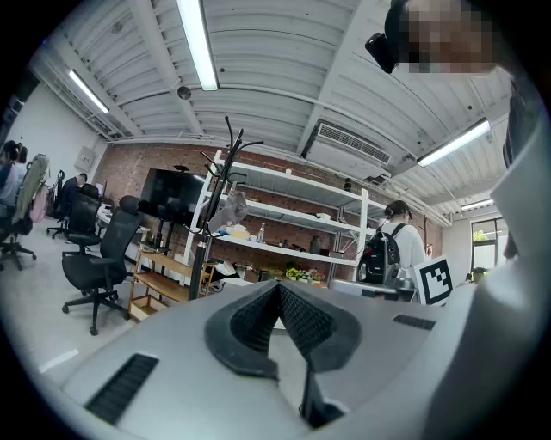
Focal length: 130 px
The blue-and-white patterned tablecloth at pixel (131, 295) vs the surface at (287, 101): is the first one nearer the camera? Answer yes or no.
Not in this picture.
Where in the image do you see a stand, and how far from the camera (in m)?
(205, 236), 0.62 m
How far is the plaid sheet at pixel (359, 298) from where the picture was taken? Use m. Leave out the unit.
Plaid sheet not found.
